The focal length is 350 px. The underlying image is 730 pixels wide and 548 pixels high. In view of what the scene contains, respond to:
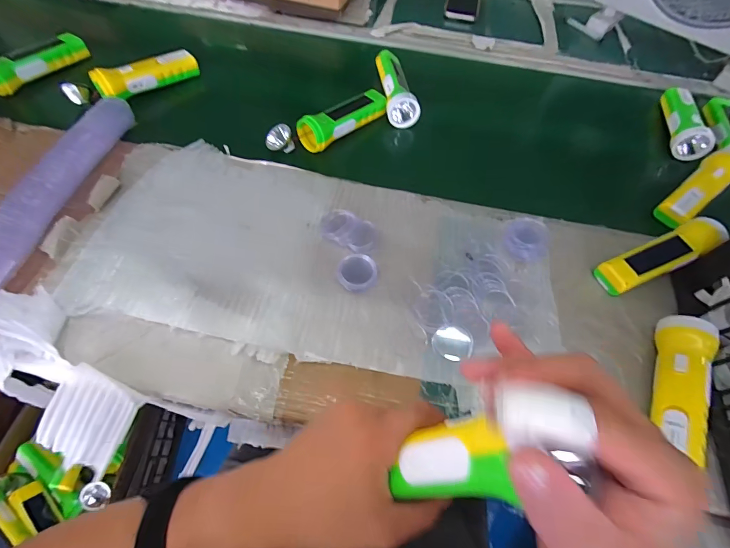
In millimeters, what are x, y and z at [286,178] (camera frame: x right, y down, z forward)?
(-115, -140, 515)

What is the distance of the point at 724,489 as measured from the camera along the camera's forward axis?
34.8 centimetres

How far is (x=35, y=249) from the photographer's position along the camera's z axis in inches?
16.64

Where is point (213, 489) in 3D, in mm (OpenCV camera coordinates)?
(-93, 132, 215)

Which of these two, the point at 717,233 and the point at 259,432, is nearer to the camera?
the point at 259,432

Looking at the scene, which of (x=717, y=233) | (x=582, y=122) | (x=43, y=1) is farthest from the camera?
(x=582, y=122)

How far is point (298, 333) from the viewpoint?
1.310ft

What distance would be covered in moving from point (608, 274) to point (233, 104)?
3.387 feet

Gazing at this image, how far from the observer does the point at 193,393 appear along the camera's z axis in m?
0.37

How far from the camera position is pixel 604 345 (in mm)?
417

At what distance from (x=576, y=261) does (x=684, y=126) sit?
36.5 cm

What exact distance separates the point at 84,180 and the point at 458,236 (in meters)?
0.51

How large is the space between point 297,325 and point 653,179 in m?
0.69

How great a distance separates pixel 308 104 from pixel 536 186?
78.6cm

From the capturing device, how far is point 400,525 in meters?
0.20

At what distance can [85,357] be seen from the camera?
0.37 meters

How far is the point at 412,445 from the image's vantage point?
196mm

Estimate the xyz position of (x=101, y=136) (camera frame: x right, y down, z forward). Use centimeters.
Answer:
(-37.1, -19.4, 49.5)

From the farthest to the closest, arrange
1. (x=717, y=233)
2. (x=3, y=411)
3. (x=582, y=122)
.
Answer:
(x=582, y=122)
(x=3, y=411)
(x=717, y=233)

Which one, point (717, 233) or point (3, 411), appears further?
point (3, 411)

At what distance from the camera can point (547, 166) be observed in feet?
3.62

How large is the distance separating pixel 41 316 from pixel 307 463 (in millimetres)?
363

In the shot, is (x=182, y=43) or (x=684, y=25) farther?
(x=182, y=43)
